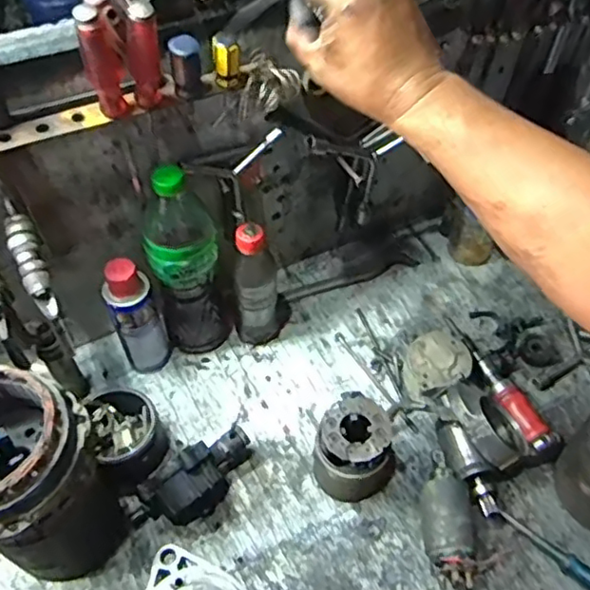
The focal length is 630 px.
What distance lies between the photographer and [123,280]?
2.213ft

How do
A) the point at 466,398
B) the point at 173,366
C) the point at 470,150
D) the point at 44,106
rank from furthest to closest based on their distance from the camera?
1. the point at 173,366
2. the point at 466,398
3. the point at 44,106
4. the point at 470,150

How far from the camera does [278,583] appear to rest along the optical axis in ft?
2.110

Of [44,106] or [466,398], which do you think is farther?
[466,398]

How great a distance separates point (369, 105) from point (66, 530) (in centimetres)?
47.1

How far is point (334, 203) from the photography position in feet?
2.669

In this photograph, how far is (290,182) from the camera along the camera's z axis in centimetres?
77.9

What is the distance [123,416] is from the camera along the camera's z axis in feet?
2.344

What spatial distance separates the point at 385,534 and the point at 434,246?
43.3 cm

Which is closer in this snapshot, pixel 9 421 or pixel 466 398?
pixel 9 421

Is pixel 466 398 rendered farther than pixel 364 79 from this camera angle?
Yes

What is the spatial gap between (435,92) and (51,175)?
1.195 feet

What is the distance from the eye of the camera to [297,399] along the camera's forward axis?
2.540ft

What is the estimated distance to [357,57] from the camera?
1.487 ft

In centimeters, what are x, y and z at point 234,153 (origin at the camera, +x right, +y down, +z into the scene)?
(-6.3, -14.9, 67.7)

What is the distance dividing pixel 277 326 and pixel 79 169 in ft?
1.075

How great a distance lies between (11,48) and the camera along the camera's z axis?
518 millimetres

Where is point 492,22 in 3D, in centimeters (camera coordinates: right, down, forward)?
(21.9, -30.2, 70.2)

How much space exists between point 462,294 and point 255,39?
0.452 meters

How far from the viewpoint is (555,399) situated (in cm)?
77.9

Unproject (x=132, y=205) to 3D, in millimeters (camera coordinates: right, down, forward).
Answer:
(-172, -94, 686)

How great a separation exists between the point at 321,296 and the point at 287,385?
0.149m

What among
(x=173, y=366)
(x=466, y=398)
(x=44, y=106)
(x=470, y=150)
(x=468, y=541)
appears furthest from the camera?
(x=173, y=366)
